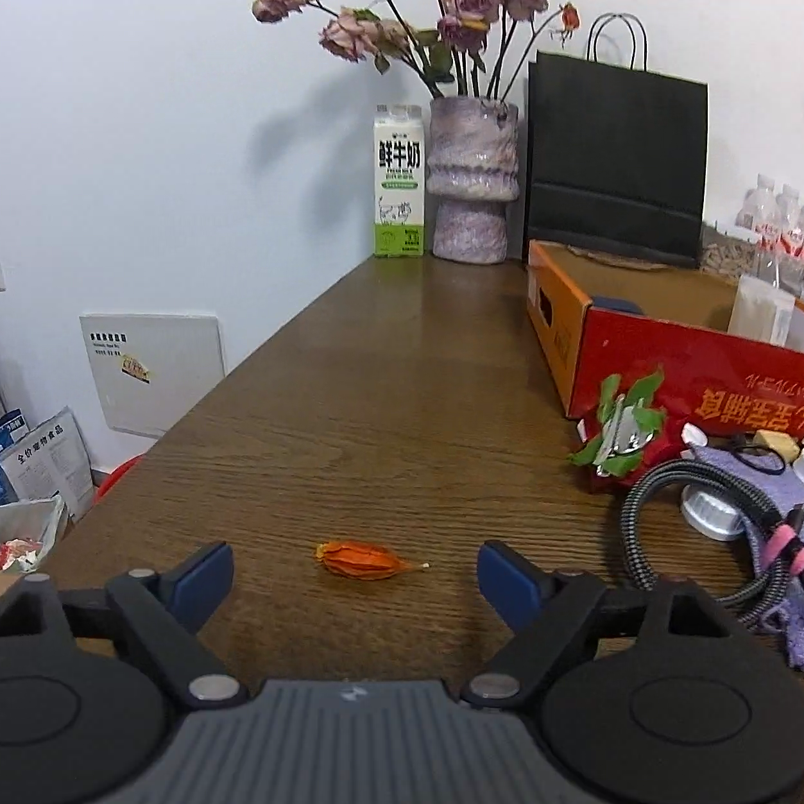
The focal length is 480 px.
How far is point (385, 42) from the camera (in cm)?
47.3
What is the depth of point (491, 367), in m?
0.347
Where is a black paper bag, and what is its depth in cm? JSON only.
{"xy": [617, 160], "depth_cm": 51.1}
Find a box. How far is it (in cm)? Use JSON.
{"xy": [701, 366], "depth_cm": 23.1}
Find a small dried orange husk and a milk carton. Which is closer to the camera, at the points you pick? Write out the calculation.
Small dried orange husk: at (364, 560), depth ≈ 17.6 cm
Milk carton: at (399, 183), depth ≈ 63.2 cm
Depths: 17.6 < 63.2
Answer: small dried orange husk
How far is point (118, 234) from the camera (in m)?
0.917
